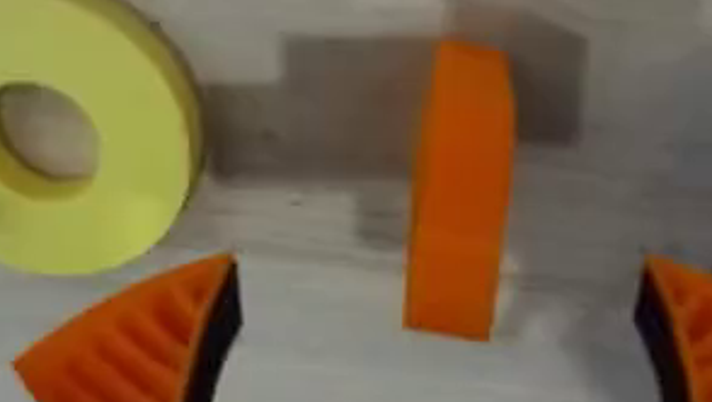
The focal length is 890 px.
Which sits closer to the camera, point x=349, y=354 or point x=589, y=42, in this frame? Reply in plain English.
In the comparison between point x=349, y=354 and point x=589, y=42, the closer to the camera is point x=589, y=42.
Find the real distance, not the image one, between point x=61, y=187 and point x=20, y=42. I need it in cm. Round it. Reply in plain English.
The real-world distance between point x=61, y=187 and point x=20, y=42 is approximately 5 centimetres.
the depth at point x=61, y=187? I need it in cm. Round it. Reply in plain English.
From where the picture was taken, point x=61, y=187 is about 28 centimetres away.
Depth reading at point x=386, y=197? I need it in cm. Round it. Reply in plain English.
The distance between the camera and point x=386, y=197 comes out to 28 centimetres.
